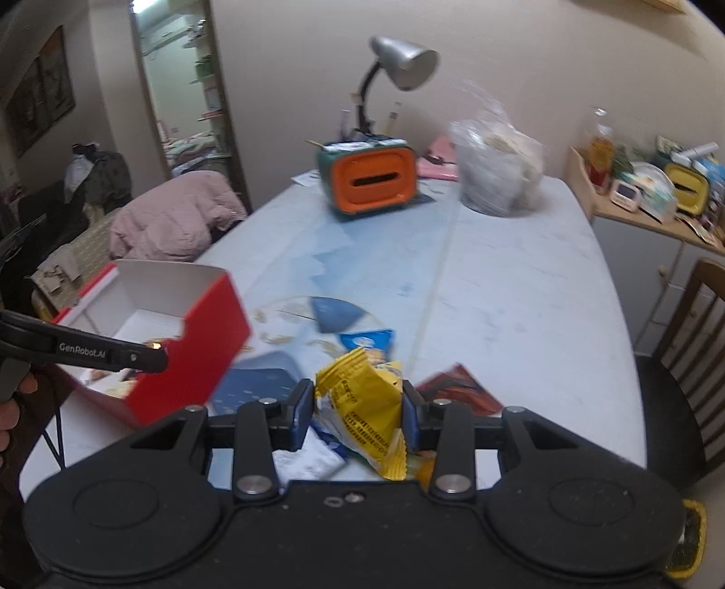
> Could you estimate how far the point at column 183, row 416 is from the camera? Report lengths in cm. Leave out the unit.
8.4
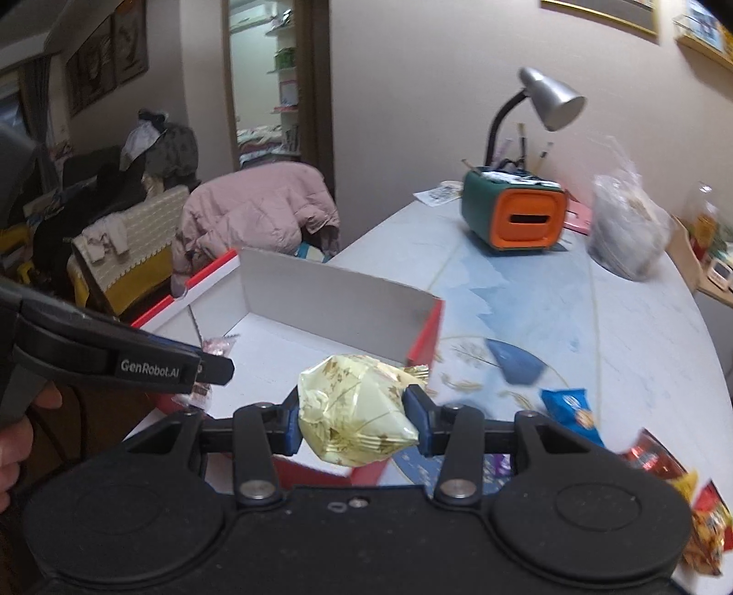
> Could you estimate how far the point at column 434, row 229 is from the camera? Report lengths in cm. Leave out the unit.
71.0
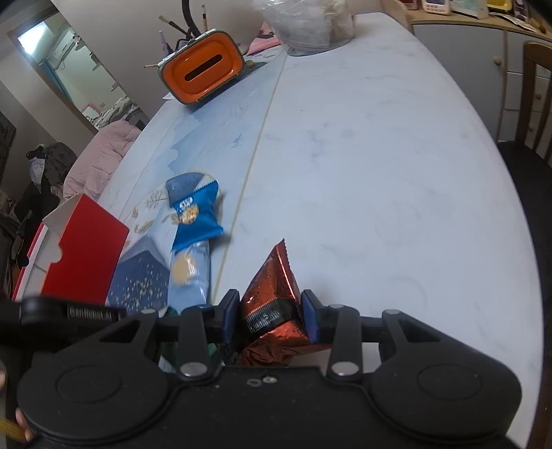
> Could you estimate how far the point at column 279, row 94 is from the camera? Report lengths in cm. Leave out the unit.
41.3
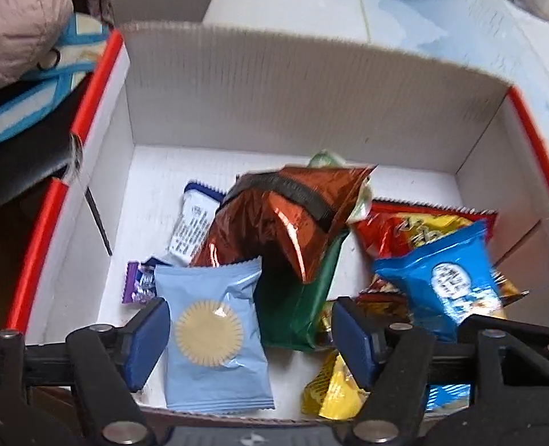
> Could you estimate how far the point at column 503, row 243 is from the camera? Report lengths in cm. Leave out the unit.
27.1
